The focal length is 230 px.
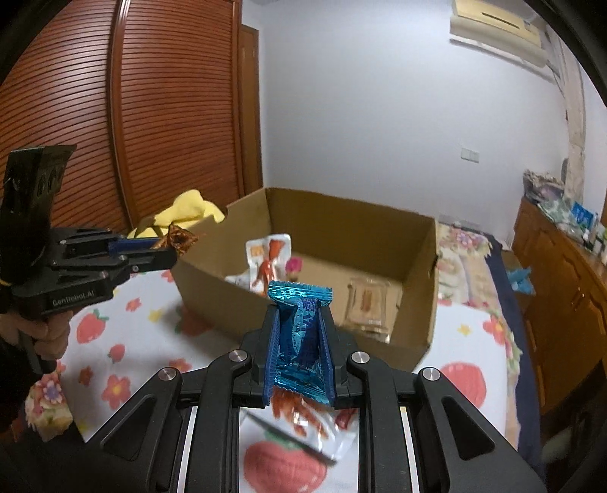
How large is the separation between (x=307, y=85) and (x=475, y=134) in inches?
59.41

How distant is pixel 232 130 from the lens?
114.0 centimetres

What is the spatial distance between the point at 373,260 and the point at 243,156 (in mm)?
1150

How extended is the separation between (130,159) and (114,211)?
0.698 feet

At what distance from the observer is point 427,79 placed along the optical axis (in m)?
1.250

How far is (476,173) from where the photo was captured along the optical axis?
142.5 centimetres

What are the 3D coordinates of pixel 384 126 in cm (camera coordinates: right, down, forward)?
(72.1, -103.0, 163.4)

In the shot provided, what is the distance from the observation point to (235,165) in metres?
1.247

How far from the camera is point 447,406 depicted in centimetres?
4.8

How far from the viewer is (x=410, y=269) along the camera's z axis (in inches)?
13.85

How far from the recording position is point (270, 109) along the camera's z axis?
1.999 m

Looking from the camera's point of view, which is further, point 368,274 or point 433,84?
point 433,84

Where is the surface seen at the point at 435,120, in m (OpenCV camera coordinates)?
(1.097, -1.044, 1.403)

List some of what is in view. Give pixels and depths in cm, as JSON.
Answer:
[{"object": "blue foil snack packet", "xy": [299, 325], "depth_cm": 10.8}]

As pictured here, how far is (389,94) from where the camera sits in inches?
58.01

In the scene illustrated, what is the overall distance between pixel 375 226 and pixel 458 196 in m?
1.815

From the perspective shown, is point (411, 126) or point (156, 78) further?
point (411, 126)

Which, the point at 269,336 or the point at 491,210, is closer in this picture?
the point at 269,336
